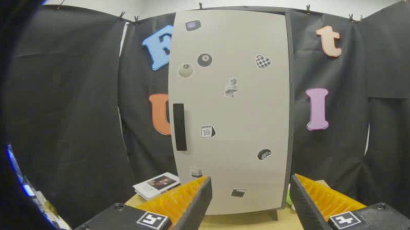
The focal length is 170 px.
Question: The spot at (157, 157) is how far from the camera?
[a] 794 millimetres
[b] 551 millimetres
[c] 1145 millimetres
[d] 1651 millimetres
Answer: [c]

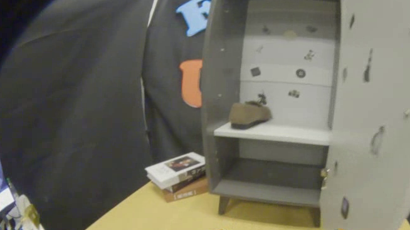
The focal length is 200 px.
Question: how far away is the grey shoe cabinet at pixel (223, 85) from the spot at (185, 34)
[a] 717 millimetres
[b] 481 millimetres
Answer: [a]

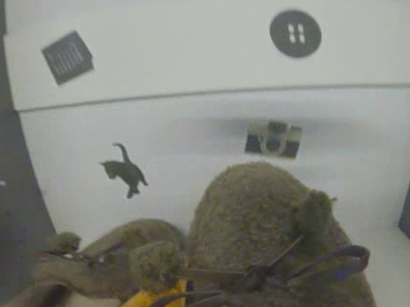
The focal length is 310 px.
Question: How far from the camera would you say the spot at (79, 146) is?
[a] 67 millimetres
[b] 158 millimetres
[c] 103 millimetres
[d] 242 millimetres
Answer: [d]

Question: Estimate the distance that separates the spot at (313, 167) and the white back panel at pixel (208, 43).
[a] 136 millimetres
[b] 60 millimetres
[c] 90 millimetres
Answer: [a]

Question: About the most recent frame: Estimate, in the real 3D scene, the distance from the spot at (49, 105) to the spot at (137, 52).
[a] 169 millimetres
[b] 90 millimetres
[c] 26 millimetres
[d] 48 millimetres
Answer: [b]

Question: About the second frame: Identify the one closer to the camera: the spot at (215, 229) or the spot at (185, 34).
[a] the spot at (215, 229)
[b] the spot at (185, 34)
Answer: [a]

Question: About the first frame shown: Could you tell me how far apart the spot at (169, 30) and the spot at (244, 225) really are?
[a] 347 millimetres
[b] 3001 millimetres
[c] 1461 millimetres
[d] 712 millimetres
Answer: [c]

